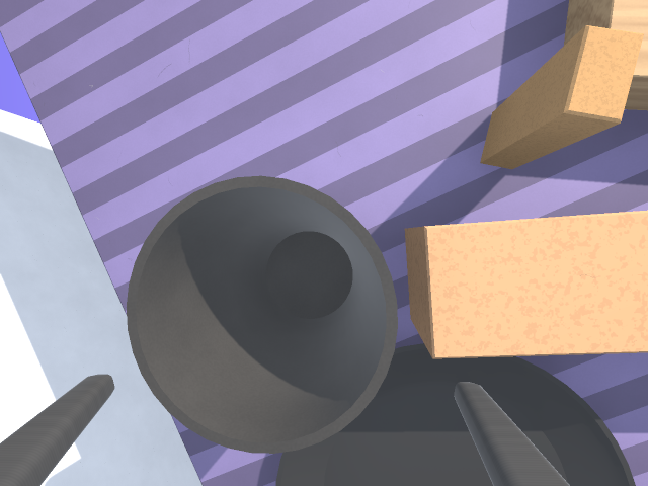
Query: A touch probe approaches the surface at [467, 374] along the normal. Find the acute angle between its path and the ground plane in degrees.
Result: 65
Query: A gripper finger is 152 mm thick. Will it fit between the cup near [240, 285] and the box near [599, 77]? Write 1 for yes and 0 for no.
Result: 0
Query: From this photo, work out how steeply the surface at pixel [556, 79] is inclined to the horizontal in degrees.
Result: 90
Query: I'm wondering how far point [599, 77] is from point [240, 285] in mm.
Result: 151
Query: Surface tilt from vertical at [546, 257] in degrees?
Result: 90
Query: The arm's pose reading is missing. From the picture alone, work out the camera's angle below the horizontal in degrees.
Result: 83
